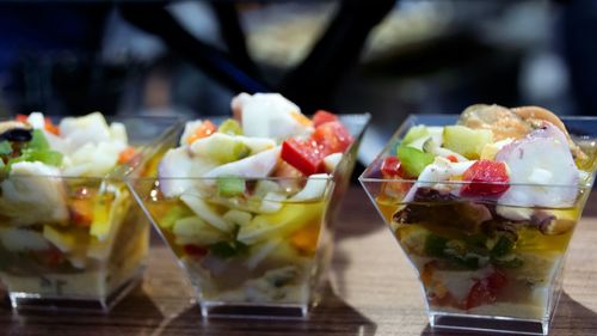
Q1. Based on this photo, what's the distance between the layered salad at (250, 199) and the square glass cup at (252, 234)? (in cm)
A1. The distance is about 1.1 centimeters.

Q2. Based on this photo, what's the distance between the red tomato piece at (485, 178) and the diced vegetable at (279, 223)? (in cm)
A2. The distance is about 6.0 centimeters.

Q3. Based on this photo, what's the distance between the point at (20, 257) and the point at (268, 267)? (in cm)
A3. The distance is about 7.6 centimeters.

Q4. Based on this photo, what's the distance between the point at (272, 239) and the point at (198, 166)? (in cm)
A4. The distance is about 3.0 centimeters.

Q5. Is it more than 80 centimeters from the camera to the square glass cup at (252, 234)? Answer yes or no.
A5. No

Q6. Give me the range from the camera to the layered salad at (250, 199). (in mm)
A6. Estimated at 362 millimeters.

